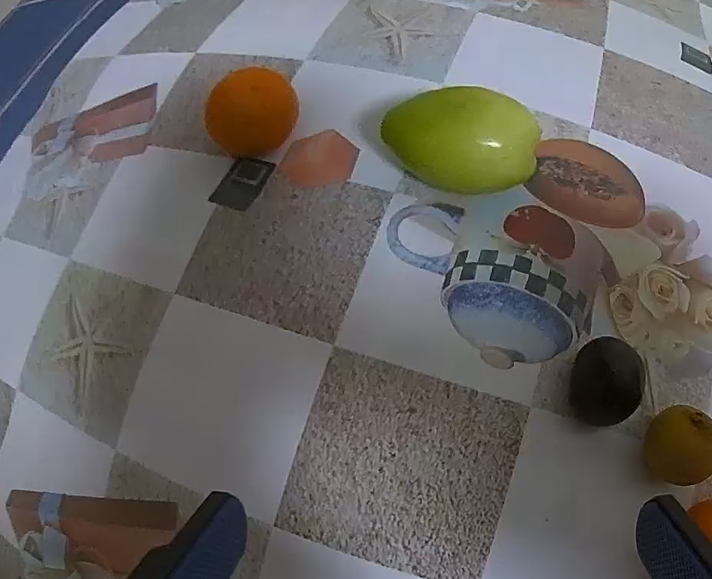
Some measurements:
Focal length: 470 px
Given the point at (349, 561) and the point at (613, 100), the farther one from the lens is the point at (613, 100).
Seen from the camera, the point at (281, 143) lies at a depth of nineteen centimetres.
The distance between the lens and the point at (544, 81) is nineteen centimetres.
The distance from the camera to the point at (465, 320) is fifteen centimetres.
